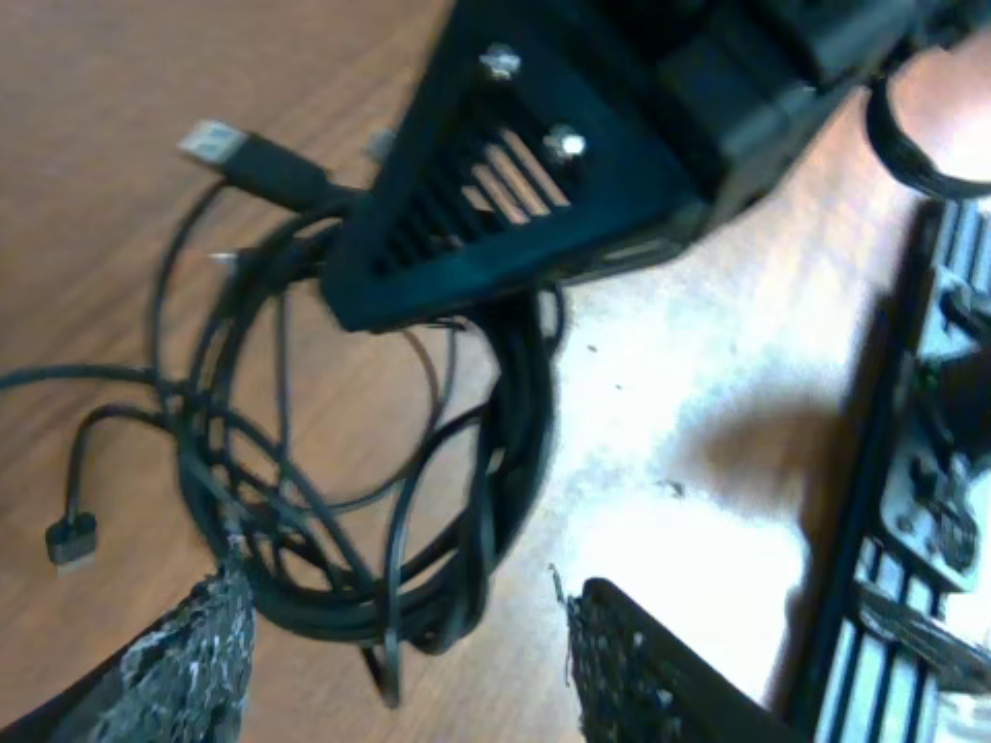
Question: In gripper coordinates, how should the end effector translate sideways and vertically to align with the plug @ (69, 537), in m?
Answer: You'd move 0.125 m left and 0.082 m down.

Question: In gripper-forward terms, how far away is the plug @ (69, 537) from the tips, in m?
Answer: Still 0.113 m.

